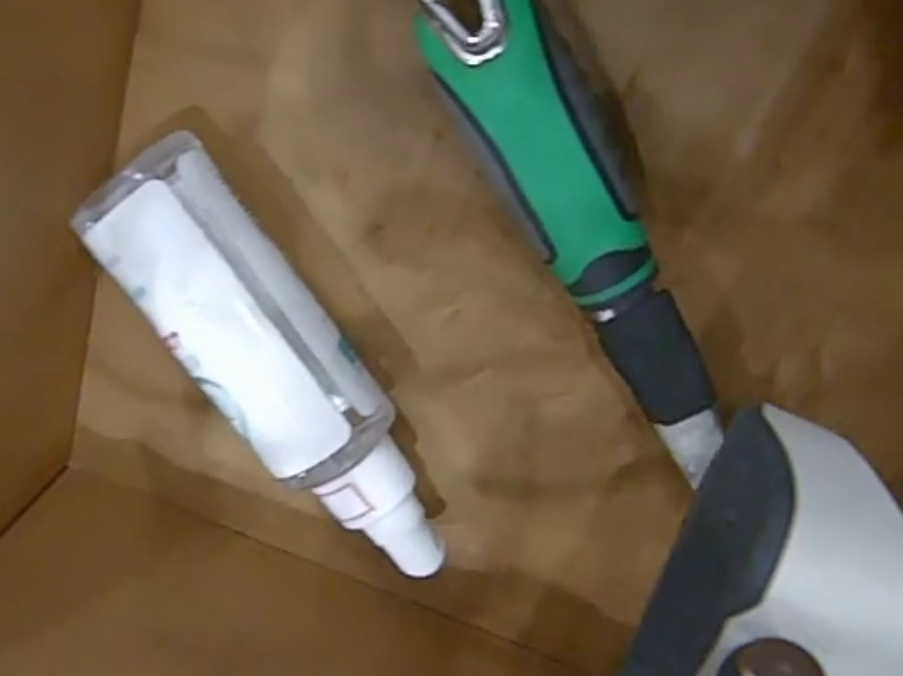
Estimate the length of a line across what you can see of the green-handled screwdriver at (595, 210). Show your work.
Actual size ≈ 2.8 cm
Opposite edges: (535, 243), (634, 189)
Apparent size = sqrt((634 - 535)^2 + (243 - 189)^2) = 113 px
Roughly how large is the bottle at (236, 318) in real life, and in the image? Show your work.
Actual size ≈ 15.2 cm
Opposite edges: (124, 168), (427, 573)
Apparent size = sqrt((427 - 124)^2 + (573 - 168)^2) = 506 px
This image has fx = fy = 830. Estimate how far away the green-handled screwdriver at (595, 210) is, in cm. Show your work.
Depth = focal length * actual size / apparent size = 830 * 2.8 / 113 = 20.6 cm
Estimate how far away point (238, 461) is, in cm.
28.9
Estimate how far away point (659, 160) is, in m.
0.21
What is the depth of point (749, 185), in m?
0.21
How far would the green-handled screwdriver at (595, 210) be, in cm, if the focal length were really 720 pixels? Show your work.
Depth = focal length * actual size / apparent size = 720 * 2.8 / 113 = 17.8 cm
